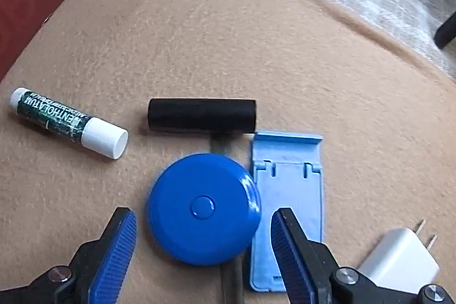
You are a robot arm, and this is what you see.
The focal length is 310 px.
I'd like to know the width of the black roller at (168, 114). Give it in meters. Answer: Around 0.017 meters, I'd say.
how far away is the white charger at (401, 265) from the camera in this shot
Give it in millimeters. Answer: I'd estimate 116 millimeters.
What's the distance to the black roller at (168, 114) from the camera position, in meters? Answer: It's about 0.148 meters away.
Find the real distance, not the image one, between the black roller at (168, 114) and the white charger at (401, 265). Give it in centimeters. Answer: About 13.5 centimeters apart.
